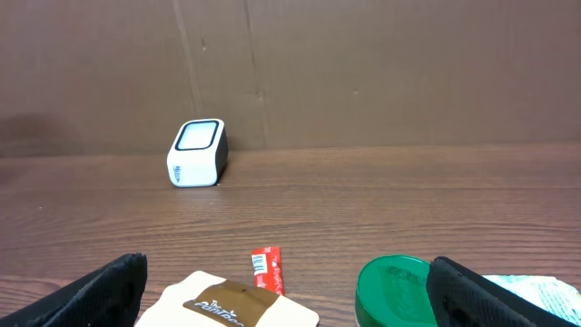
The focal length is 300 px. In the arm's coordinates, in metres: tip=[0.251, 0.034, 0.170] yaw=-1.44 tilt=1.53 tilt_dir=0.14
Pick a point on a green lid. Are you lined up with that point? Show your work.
Green lid: at (392, 301)
Going straight down, the gripper lands: below the image
Error right in the image ≈ 0.057 m
Error up in the image ≈ 0.060 m
Image right, in the arm's axes = (cos(yaw), sin(yaw)) = (cos(-1.44), sin(-1.44)) = (0.130, -0.991)
Image up, in the arm's axes = (-sin(yaw), cos(yaw)) = (0.991, 0.130)
Move = error right × image right + error up × image up = 0.057 × (0.130, -0.991) + 0.060 × (0.991, 0.130) = (0.067, -0.049) m
Goal = tip + move = (0.251, 0.034) + (0.067, -0.049) = (0.318, -0.015) m
Distance to move = √(0.067² + (-0.049)²) = 0.083 m
Lined up (within 0.02 m)? 0.083 ≥ 0.02, so no
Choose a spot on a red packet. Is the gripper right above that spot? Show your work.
Red packet: at (267, 262)
Going straight down, the gripper lands: below the image
Error right in the image ≈ -0.043 m
Error up in the image ≈ 0.180 m
Image right, in the arm's axes = (cos(yaw), sin(yaw)) = (cos(-1.44), sin(-1.44)) = (0.130, -0.991)
Image up, in the arm's axes = (-sin(yaw), cos(yaw)) = (0.991, 0.130)
Move = error right × image right + error up × image up = -0.043 × (0.130, -0.991) + 0.180 × (0.991, 0.130) = (0.173, 0.066) m
Goal = tip + move = (0.251, 0.034) + (0.173, 0.066) = (0.424, 0.100) m
Distance to move = √(0.173² + 0.066²) = 0.185 m
Lined up (within 0.02 m)? 0.185 ≥ 0.02, so no
